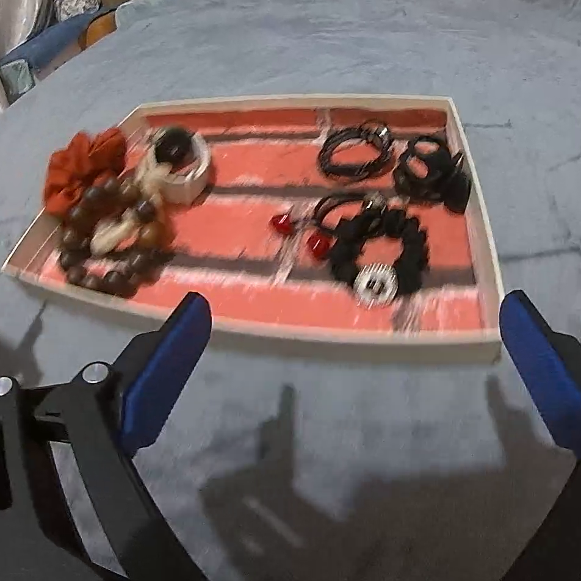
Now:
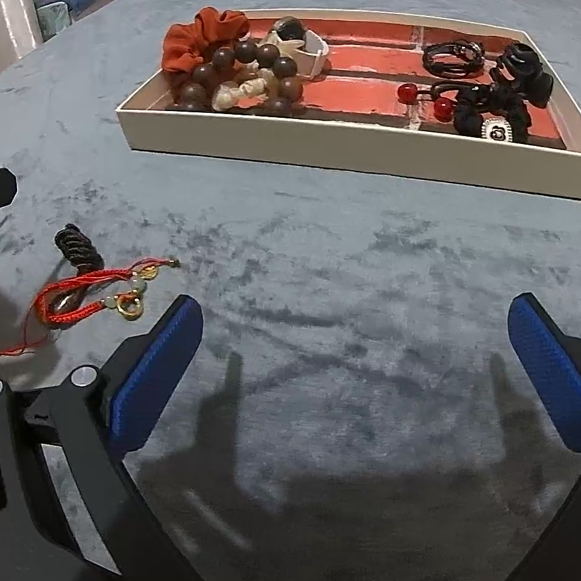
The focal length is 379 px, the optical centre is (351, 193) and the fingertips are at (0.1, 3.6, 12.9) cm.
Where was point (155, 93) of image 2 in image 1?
[39, 238]
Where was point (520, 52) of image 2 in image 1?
[426, 151]
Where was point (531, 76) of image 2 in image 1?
[439, 180]
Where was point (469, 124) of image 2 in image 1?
[342, 273]
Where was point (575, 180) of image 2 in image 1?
[464, 354]
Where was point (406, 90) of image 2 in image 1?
[280, 222]
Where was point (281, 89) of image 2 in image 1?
[141, 240]
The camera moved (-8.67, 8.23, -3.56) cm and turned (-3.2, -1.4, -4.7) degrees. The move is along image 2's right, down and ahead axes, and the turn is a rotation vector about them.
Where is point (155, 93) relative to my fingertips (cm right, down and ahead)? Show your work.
Match in image 1: (39, 238)
Lens distortion: too large to triangulate
Estimated depth ≈ 27.2 cm
Right of the camera ≈ -16.0 cm
Down from the camera ≈ -8.2 cm
Offset = (right, down, depth) − fingertips = (-16.0, -8.2, 27.2) − (0.1, 3.6, 12.9) = (-16.1, -11.8, 14.3) cm
Between the fingers? no
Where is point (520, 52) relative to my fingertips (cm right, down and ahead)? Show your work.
Match in image 1: (426, 151)
Lens distortion: too large to triangulate
Estimated depth ≈ 28.3 cm
Right of the camera ≈ 14.4 cm
Down from the camera ≈ -12.0 cm
Offset = (right, down, depth) − fingertips = (14.4, -12.0, 28.3) − (0.1, 3.6, 12.9) = (14.3, -15.6, 15.4) cm
Between the fingers? no
